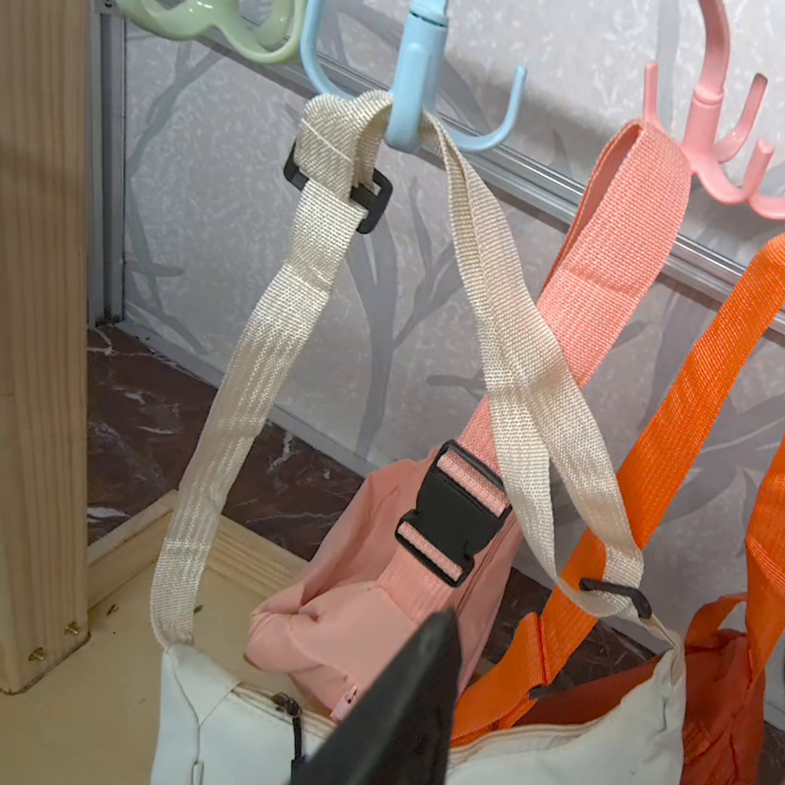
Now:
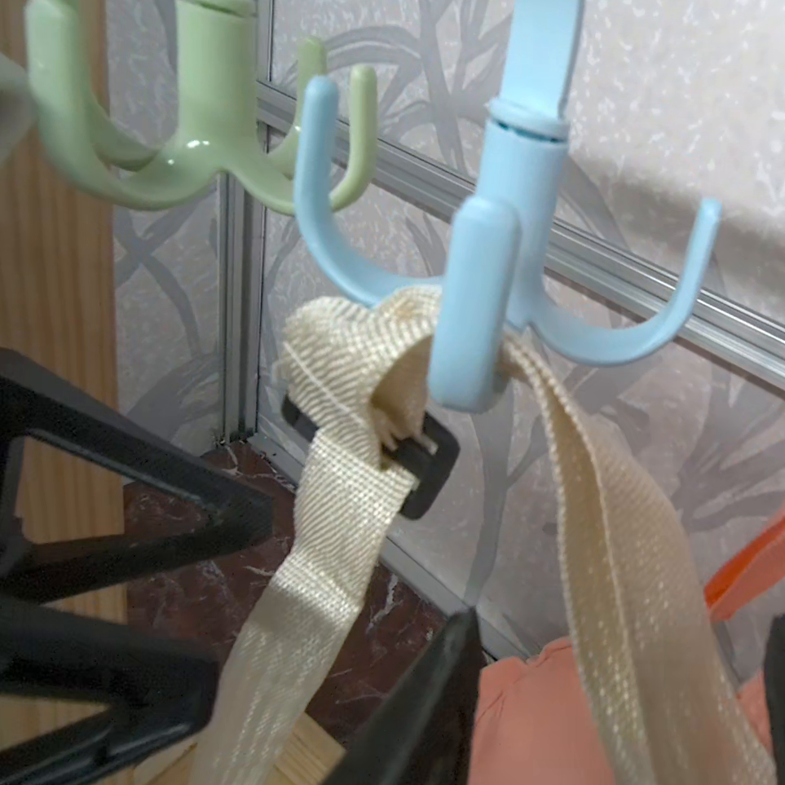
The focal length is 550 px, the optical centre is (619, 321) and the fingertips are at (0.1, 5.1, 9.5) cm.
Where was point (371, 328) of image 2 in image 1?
[357, 104]
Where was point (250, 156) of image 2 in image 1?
[232, 18]
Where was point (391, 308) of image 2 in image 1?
[367, 97]
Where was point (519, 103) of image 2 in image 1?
[422, 3]
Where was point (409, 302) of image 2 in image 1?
[374, 95]
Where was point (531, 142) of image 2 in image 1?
[430, 25]
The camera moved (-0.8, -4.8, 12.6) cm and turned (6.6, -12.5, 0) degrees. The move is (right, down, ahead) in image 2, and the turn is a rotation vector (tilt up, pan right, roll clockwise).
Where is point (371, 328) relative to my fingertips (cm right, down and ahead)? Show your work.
In image 1: (357, 104)
Lens distortion: small, but non-square pixels can throw off triangulation
Estimated depth ≈ 10.0 cm
Right of the camera = (x - centre x) × depth / focal length = (371 - 619) × 10.0 / 550 = -4.5 cm
Down from the camera = (y - centre y) × depth / focal length = (328 - 321) × 10.0 / 550 = 0.1 cm
From the fingertips = (right, down, depth) - fingertips = (-4.5, 0.1, 10.0) - (0.1, 5.1, 9.5) = (-4.6, -5.0, 0.5) cm
If I closed now, would that point be between the fingertips? no
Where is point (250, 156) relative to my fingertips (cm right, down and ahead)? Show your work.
In image 1: (232, 18)
Lens distortion: small
Corrected for the turn = (232, 18) rotated by (-6.6, 12.5, 0) degrees = (403, 124)
Parallax in x = 403 - 250 = 153 px
Pixels from centre = 403 - 619 = -216 px
Depth = (focal length × move right - pixels from centre × move ahead) / parallax = (550 × (-0.8) - (-216) × 12.6) / 153 = (-440 - (-2721.6)) / 153 = 2281.6 / 153 = 14.9 cm
Right of the camera ≈ -10.0 cm
Down from the camera ≈ -4.2 cm
From the fingertips = (right, down, depth) - fingertips = (-10.0, -4.2, 14.9) - (0.1, 5.1, 9.5) = (-10.1, -9.3, 5.4) cm
If I closed now, would that point be between the fingertips? no
